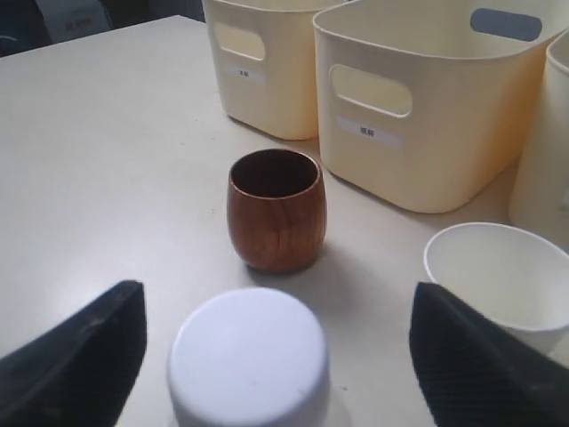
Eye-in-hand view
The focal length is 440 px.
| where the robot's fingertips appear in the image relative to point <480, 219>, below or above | below |
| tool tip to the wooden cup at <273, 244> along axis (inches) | 7 |
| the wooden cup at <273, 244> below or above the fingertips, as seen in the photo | above |
